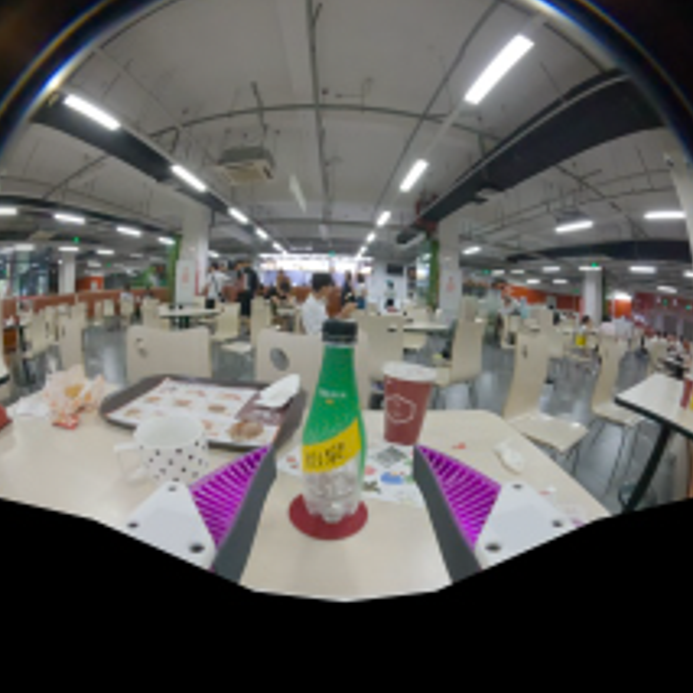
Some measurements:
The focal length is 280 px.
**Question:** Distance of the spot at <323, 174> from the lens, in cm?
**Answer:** I'd estimate 463.9 centimeters.

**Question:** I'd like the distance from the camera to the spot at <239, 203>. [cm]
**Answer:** The camera is 576.7 centimeters from the spot at <239, 203>.

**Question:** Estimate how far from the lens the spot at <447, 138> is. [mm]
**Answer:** Looks like 3234 millimeters.

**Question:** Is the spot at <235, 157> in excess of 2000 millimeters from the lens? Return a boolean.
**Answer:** true

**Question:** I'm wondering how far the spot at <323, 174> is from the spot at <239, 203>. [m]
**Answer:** 2.398 meters or so.

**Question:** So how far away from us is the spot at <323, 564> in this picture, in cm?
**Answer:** Roughly 21.1 centimeters.

